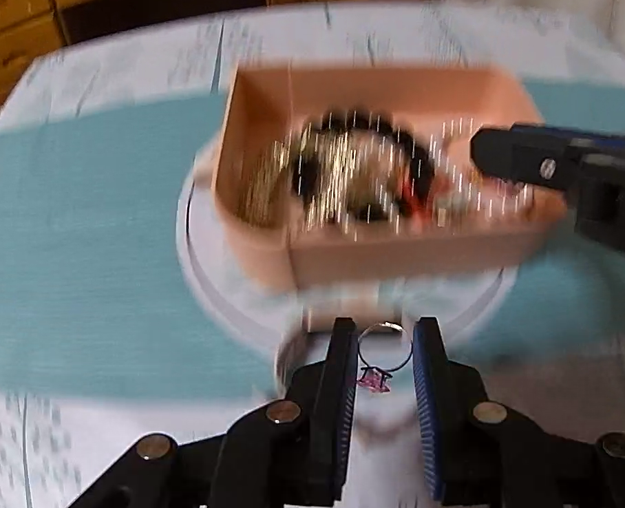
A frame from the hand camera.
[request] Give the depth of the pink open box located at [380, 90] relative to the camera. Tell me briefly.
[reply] About 252 millimeters from the camera.
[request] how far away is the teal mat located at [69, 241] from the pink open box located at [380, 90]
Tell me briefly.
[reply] Around 219 millimeters.
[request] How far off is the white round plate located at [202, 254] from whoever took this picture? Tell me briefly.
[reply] About 225 millimeters from the camera.
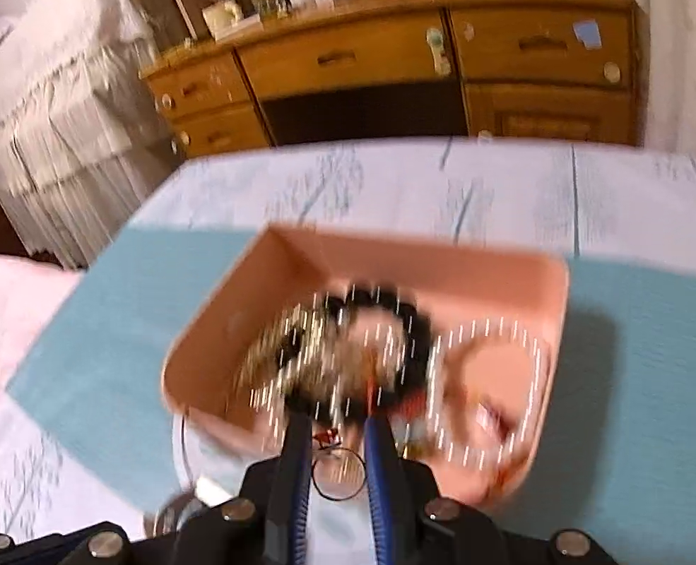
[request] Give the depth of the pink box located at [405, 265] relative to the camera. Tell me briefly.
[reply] About 234 millimeters from the camera.
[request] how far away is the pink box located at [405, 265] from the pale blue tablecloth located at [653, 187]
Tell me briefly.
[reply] Around 210 millimeters.
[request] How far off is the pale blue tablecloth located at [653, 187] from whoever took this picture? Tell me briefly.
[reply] About 261 millimeters from the camera.
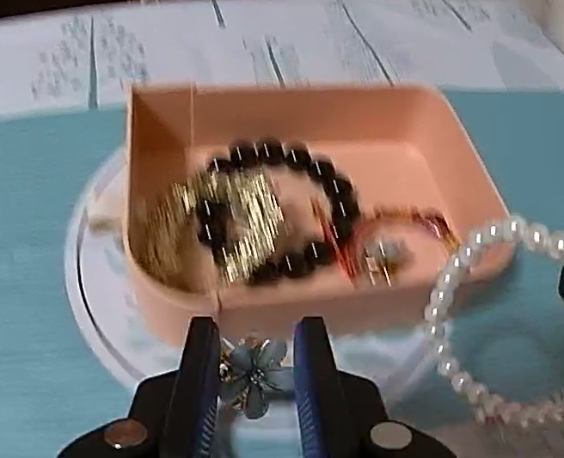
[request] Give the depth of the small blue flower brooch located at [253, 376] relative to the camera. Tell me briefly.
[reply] About 128 millimeters from the camera.
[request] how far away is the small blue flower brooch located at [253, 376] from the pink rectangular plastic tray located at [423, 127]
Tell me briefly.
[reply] Around 221 millimeters.
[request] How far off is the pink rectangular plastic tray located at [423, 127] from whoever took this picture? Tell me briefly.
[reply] About 304 millimeters from the camera.
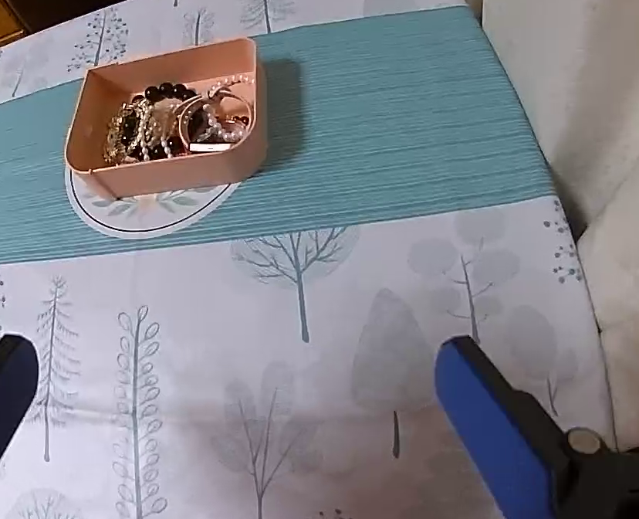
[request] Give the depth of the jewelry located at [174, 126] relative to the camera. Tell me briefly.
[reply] About 394 millimeters from the camera.
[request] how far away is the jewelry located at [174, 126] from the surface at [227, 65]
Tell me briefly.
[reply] Around 80 millimeters.
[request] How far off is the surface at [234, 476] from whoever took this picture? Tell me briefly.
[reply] About 298 millimeters from the camera.
